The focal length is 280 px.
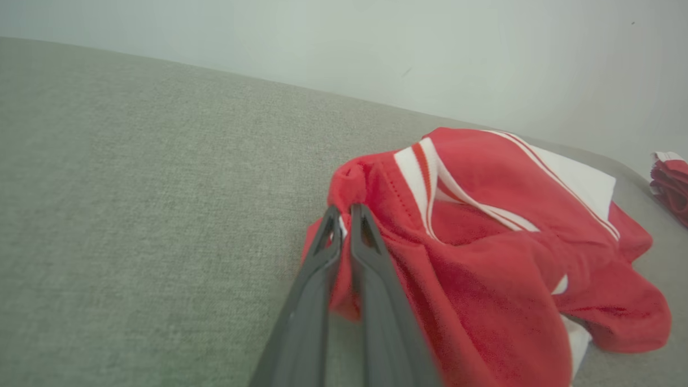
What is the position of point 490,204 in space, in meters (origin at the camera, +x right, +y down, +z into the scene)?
(0.080, 0.006, 0.151)

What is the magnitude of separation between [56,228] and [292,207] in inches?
4.55

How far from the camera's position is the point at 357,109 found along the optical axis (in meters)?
0.31

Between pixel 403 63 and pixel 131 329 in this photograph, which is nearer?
pixel 131 329

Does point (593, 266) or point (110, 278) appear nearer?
point (110, 278)

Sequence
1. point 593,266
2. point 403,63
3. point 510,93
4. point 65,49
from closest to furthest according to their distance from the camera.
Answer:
1. point 593,266
2. point 65,49
3. point 403,63
4. point 510,93

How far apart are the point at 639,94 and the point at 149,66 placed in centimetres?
90.1

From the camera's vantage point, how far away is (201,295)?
12.1 cm

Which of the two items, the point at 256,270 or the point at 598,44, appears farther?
the point at 598,44

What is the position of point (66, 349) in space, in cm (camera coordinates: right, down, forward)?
(-10.6, 5.9, 9.4)

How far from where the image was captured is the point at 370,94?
1.664ft

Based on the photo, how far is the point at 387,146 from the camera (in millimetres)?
257

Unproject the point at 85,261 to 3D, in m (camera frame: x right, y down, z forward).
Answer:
(-0.117, 0.030, 0.117)

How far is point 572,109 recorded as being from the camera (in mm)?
586

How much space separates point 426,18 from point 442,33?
39 mm

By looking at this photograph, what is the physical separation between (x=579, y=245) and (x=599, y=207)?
0.215ft

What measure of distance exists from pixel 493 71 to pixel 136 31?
1.924 feet

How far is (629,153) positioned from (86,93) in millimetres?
1066

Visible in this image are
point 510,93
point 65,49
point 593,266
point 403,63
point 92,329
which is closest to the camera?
point 92,329

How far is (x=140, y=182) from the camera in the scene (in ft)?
0.50

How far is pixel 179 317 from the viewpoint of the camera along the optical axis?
4.43 inches

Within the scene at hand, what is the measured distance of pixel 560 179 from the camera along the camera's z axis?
0.622 feet

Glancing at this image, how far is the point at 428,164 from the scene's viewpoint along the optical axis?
0.13m
